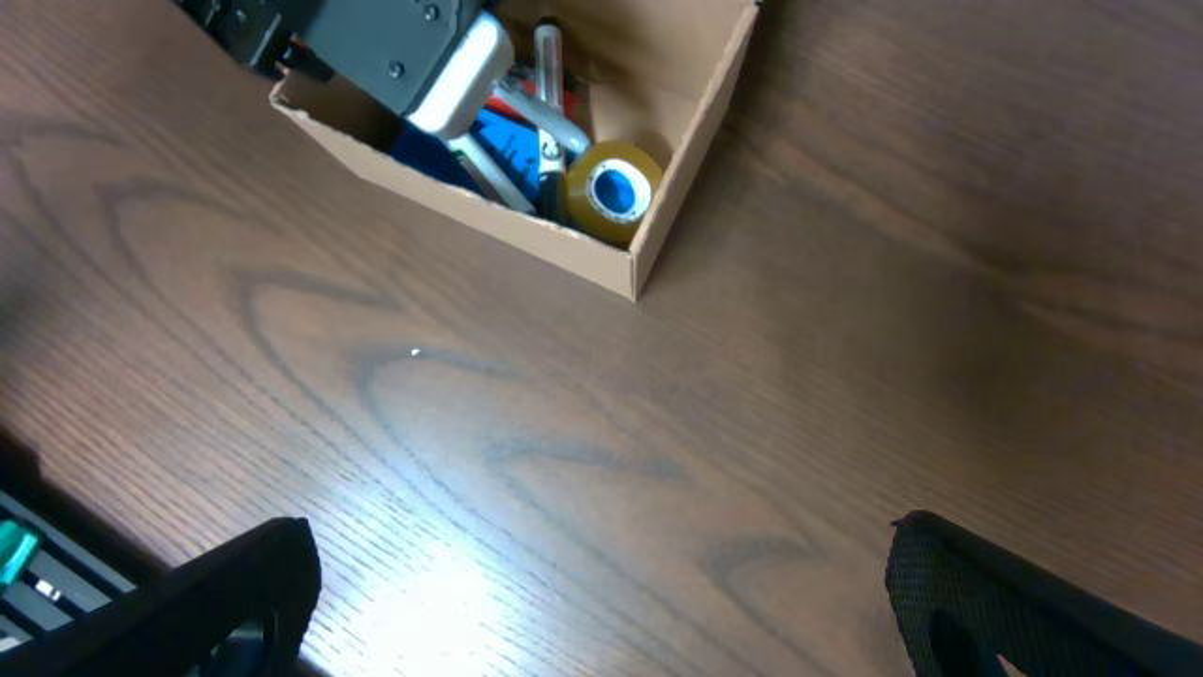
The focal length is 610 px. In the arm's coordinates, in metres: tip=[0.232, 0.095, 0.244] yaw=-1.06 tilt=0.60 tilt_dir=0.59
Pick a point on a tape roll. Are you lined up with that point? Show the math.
Tape roll: at (615, 175)
Where the gripper would land if it went straight down: (623, 473)
Error right in the image ≈ -0.003 m
Error up in the image ≈ 0.161 m
Image right, in the arm's axes = (cos(yaw), sin(yaw)) = (cos(-1.06), sin(-1.06)) = (0.489, -0.872)
Image up, in the arm's axes = (-sin(yaw), cos(yaw)) = (0.872, 0.489)
Move = error right × image right + error up × image up = -0.003 × (0.489, -0.872) + 0.161 × (0.872, 0.489) = (0.139, 0.081) m
New position = tip + move = (0.232, 0.095) + (0.139, 0.081) = (0.371, 0.176) m
Length of the move = √(0.139² + 0.081²) = 0.161 m
Lined up (within 0.02 m)? 0.161 ≥ 0.02, so no
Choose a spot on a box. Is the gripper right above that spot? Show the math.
Box: at (653, 53)
Where the gripper would land if it went straight down: (623, 473)
Error right in the image ≈ 0.019 m
Error up in the image ≈ 0.237 m
Image right, in the arm's axes = (cos(yaw), sin(yaw)) = (cos(-1.06), sin(-1.06)) = (0.489, -0.872)
Image up, in the arm's axes = (-sin(yaw), cos(yaw)) = (0.872, 0.489)
Move = error right × image right + error up × image up = 0.019 × (0.489, -0.872) + 0.237 × (0.872, 0.489) = (0.216, 0.099) m
New position = tip + move = (0.232, 0.095) + (0.216, 0.099) = (0.448, 0.194) m
Length of the move = √(0.216² + 0.099²) = 0.238 m
Lined up (within 0.02 m)? 0.238 ≥ 0.02, so no
